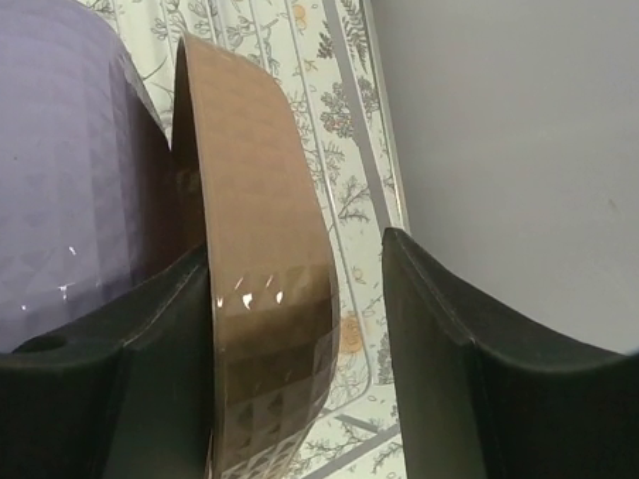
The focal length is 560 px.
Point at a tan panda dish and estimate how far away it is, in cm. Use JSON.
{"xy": [248, 188], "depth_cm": 12.8}
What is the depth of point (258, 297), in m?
0.12
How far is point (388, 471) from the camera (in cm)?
40.9
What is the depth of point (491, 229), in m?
0.44
